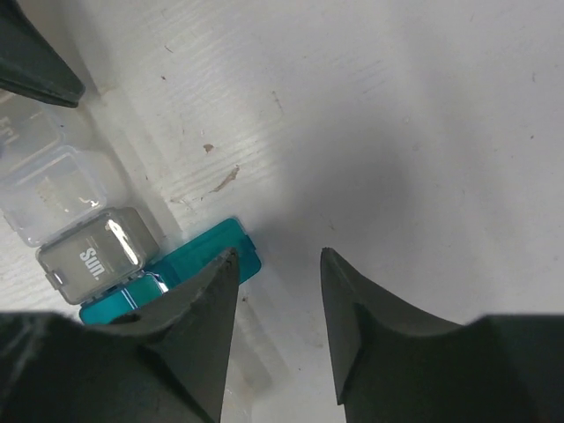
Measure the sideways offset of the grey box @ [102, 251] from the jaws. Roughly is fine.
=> left 7 cm
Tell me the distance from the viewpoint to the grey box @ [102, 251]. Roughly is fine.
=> 14 cm
